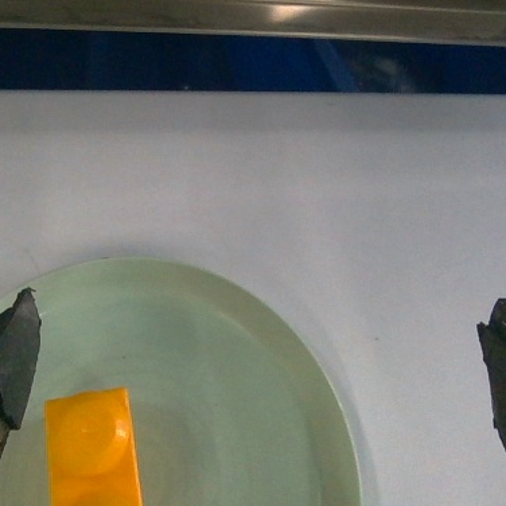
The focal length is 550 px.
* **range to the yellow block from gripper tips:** 9.9 cm.
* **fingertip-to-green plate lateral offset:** 0.7 cm to the left.
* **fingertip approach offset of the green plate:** 9.4 cm.
